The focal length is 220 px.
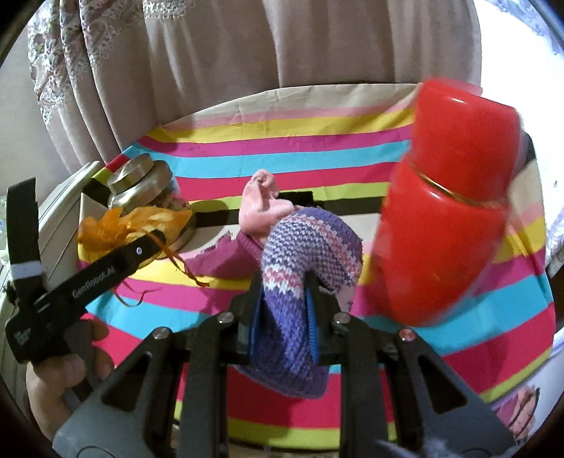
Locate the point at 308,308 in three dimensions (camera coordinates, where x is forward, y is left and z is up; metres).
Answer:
(0.091, -0.010, -0.039)

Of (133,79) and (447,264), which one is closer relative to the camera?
(447,264)

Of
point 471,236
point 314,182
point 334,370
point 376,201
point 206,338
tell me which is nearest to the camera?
point 206,338

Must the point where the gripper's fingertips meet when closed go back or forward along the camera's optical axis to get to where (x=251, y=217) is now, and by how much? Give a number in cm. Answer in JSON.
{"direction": "forward", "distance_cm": 14.1}

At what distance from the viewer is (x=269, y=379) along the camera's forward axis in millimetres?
79

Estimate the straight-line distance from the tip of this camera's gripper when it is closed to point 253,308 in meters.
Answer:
0.045

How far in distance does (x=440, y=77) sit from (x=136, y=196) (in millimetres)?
687

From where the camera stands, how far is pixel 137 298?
299 millimetres

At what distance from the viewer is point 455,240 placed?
11.2 centimetres

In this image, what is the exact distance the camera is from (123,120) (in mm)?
416

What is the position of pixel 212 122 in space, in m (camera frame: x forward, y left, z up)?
(0.510, 0.191, 0.257)

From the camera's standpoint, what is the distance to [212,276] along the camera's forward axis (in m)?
0.305

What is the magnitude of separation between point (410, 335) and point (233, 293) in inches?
10.00

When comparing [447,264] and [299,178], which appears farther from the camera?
[299,178]

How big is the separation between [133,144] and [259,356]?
610 mm

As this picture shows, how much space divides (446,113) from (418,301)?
0.156 meters

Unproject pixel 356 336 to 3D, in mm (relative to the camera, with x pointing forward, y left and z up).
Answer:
(67, -25, -41)

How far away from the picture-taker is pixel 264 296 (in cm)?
10.1

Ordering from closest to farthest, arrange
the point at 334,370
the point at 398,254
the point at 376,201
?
the point at 398,254 < the point at 334,370 < the point at 376,201

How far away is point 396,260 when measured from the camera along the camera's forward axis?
16.4 cm

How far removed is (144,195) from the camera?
285 millimetres

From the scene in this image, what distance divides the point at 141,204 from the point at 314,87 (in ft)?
1.437

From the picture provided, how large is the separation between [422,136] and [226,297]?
0.287 m

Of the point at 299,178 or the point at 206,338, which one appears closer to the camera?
the point at 206,338

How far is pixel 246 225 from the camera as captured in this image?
0.271 metres

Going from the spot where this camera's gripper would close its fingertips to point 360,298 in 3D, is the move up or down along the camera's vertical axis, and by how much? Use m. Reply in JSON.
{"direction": "down", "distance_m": 0.057}

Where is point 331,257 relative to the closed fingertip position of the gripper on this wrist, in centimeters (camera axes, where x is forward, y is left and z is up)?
(0.2, -2.7, 1.4)
